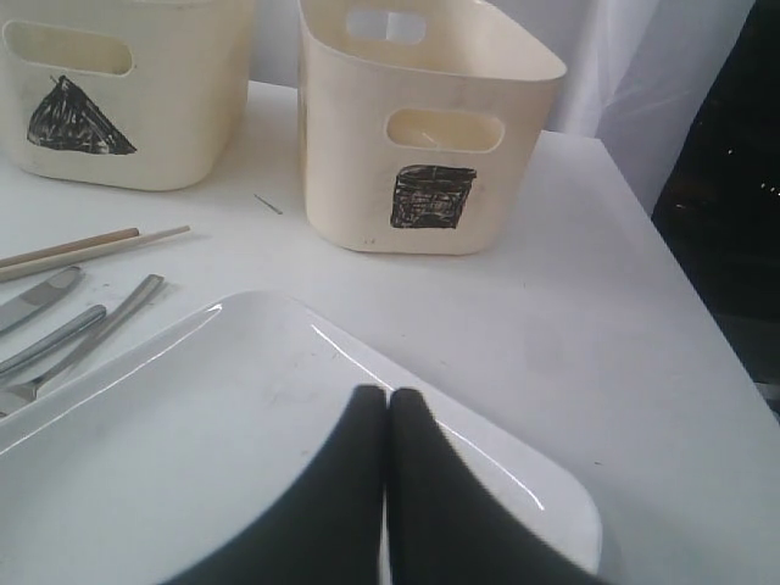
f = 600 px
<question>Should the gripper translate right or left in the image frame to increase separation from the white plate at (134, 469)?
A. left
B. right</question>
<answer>B</answer>
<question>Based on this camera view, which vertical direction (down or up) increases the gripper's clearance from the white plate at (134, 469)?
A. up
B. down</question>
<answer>A</answer>
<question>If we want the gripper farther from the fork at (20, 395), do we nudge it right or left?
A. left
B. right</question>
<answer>B</answer>
